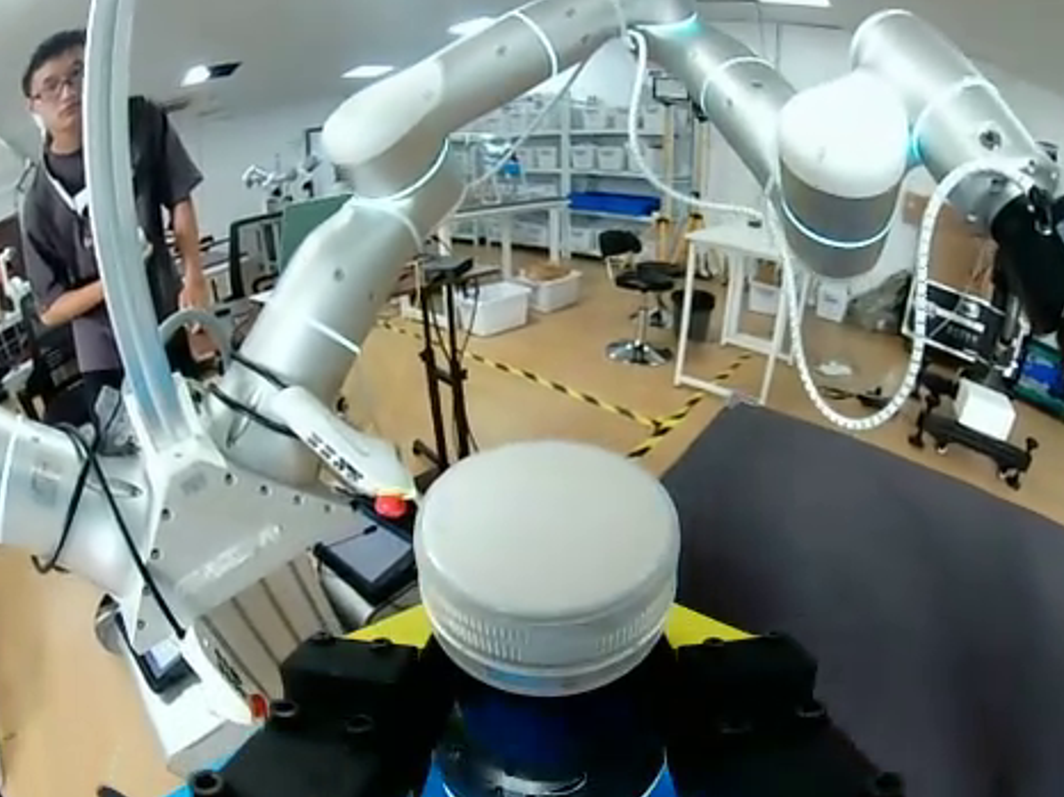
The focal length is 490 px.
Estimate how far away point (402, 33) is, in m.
3.23
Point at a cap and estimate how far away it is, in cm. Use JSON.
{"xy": [546, 540], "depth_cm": 7.5}
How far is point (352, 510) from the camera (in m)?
0.46
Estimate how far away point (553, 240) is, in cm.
333.4
